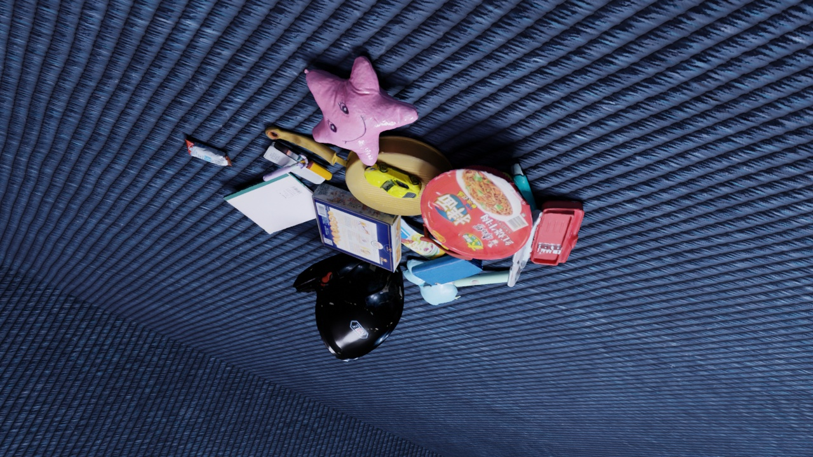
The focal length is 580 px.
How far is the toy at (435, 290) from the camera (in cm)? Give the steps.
Endpoints: (407, 260), (458, 297)
True size ~ 15.4 cm
Size in the image = sqrt((458 - 407)**2 + (297 - 260)**2) = 63 px
Distance = focal length * true size / size in the image = 580 * 15.4 / 63 = 141.8 cm
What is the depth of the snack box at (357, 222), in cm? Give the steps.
Endpoints: (315, 209), (401, 244)
True size ~ 19.5 cm
Size in the image = sqrt((401 - 315)**2 + (244 - 209)**2) = 93 px
Distance = focal length * true size / size in the image = 580 * 19.5 / 93 = 121.6 cm
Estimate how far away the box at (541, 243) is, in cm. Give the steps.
Endpoints: (562, 201), (512, 286)
True size ~ 18.6 cm
Size in the image = sqrt((562 - 512)**2 + (286 - 201)**2) = 99 px
Distance = focal length * true size / size in the image = 580 * 18.6 / 99 = 109.0 cm
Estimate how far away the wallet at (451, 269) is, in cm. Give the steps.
Endpoints: (419, 278), (480, 260)
True size ~ 14.1 cm
Size in the image = sqrt((480 - 419)**2 + (278 - 260)**2) = 64 px
Distance = focal length * true size / size in the image = 580 * 14.1 / 64 = 127.8 cm
